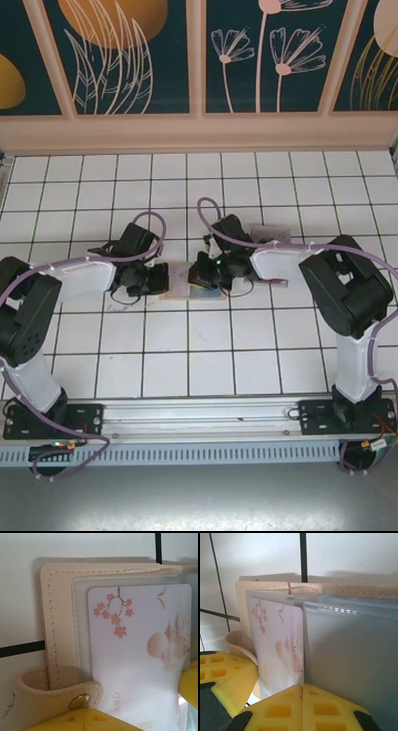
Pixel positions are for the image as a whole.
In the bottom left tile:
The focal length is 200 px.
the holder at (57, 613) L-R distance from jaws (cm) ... 1.1 to the left
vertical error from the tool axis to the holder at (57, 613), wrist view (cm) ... 4.7 up
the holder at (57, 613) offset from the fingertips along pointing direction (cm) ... 1.0
